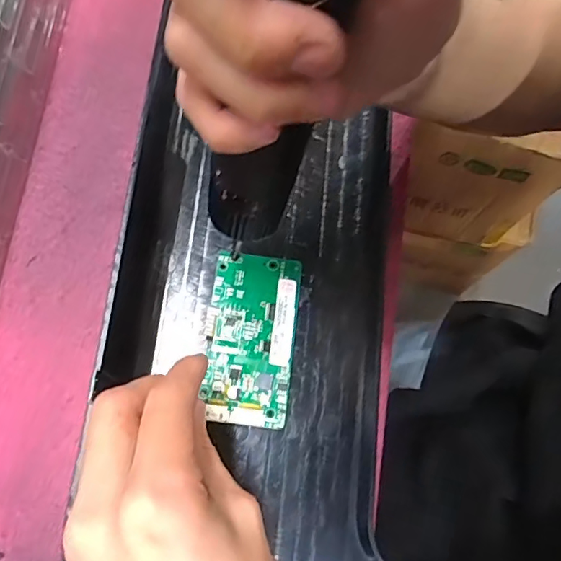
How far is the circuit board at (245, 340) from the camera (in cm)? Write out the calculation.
Edges: (256, 255), (239, 425)
True size ~ 9.3 cm
Size in pixels = sqrt((256 - 239)**2 + (425 - 255)**2) = 171 px
Focal length ~ 490 px
Distance from the camera = focal length * true size / size in pixels = 490 * 9.3 / 171 = 26.6 cm
